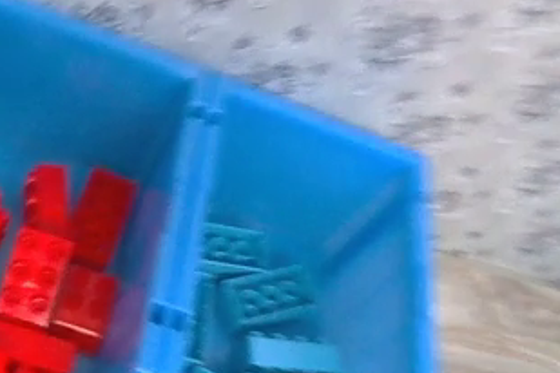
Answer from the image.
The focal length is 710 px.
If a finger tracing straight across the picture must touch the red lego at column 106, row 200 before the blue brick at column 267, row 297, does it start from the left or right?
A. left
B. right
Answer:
A
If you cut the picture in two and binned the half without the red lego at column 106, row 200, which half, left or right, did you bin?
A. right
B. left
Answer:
A
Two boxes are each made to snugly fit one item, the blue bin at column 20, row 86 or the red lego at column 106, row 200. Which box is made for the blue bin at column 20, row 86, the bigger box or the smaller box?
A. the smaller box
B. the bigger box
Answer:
B
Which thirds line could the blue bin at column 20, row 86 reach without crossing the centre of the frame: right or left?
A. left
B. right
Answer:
A
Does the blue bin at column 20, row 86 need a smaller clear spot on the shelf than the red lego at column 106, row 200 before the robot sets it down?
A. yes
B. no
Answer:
B
